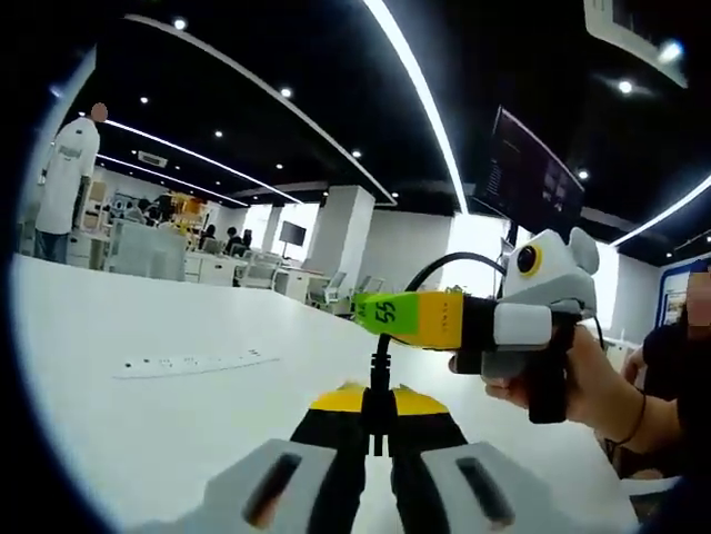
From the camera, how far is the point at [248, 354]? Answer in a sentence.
The depth is 1.1 ft.
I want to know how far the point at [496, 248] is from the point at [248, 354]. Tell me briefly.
About 15.1 ft apart.
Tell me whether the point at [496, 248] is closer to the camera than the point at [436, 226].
yes
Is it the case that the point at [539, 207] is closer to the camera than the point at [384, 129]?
yes
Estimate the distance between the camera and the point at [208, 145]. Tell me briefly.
Somewhere near 10.6 ft.
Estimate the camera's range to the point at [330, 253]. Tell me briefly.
Around 14.0 ft.
